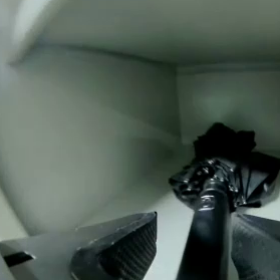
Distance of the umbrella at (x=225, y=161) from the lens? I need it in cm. 14.6
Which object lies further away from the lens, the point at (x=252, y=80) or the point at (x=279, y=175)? point at (x=252, y=80)
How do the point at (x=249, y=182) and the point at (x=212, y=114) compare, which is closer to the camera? point at (x=249, y=182)
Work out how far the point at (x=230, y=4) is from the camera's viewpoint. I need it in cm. 8.5
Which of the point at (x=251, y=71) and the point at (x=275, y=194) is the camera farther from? point at (x=251, y=71)
